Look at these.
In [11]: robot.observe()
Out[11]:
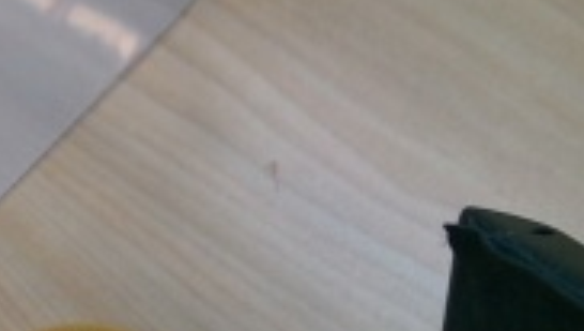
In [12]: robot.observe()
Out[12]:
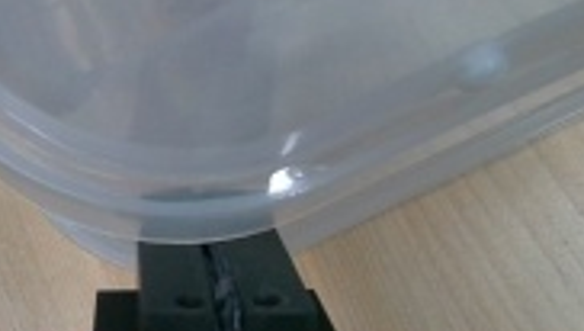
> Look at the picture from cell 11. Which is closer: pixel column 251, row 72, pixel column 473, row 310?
pixel column 473, row 310
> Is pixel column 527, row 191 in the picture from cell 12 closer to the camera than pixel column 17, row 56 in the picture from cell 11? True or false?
false
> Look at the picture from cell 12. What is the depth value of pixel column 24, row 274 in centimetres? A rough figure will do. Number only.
21
